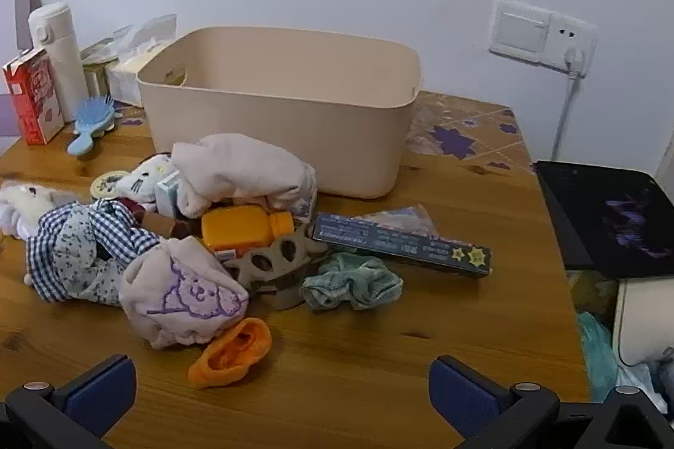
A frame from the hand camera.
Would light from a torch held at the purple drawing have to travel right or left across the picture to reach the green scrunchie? Right
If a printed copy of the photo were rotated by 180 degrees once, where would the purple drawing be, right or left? Right
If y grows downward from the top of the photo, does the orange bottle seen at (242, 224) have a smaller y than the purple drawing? Yes
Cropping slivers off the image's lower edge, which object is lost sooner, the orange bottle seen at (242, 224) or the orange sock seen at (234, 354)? The orange sock
